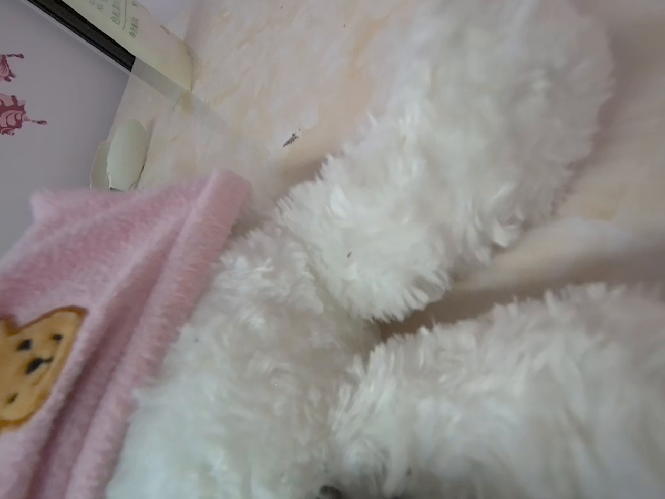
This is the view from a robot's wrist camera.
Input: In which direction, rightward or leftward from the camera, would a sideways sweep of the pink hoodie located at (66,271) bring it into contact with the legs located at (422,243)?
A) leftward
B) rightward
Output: B)
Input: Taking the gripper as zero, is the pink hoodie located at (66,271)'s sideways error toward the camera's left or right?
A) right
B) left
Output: B)
